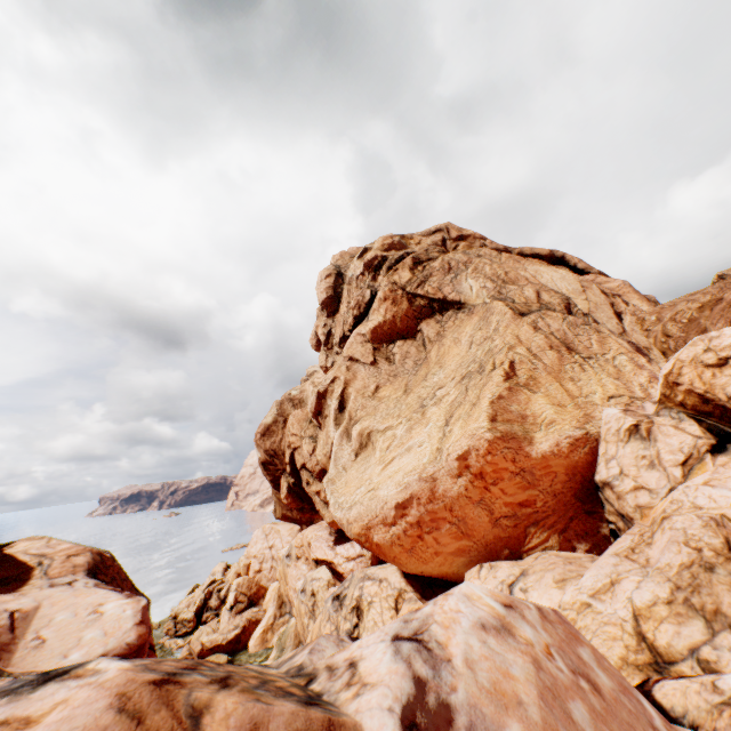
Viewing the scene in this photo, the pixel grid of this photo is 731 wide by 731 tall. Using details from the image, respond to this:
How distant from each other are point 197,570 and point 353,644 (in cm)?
8493

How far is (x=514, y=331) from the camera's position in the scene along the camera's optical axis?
18.9 metres

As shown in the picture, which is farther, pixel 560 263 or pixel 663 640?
pixel 560 263

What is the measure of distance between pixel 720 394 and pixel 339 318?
67.9 feet

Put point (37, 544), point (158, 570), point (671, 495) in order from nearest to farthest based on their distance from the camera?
point (671, 495), point (37, 544), point (158, 570)

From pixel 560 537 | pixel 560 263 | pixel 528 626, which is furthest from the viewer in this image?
pixel 560 263

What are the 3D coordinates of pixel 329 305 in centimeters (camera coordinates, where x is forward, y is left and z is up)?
(2755, 271, 452)

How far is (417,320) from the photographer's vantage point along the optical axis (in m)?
23.6

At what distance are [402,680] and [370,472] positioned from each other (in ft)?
41.6

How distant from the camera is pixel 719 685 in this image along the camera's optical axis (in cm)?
565

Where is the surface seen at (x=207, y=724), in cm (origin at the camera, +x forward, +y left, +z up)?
(276, 120, -272)

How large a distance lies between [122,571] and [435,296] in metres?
27.1

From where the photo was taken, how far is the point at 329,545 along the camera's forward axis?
27.2 metres

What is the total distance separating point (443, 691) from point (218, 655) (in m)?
42.9

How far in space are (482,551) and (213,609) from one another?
148 feet

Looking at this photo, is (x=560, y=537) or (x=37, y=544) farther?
(x=37, y=544)

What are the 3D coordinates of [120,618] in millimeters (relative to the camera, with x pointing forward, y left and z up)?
(17266, 11573, -11951)

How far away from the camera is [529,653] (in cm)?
472

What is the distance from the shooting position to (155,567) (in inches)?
3145

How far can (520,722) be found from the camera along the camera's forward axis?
375 cm

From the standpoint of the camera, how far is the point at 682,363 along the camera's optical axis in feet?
42.4

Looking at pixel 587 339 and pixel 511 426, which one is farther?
pixel 587 339

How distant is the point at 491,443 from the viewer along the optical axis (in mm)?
14180
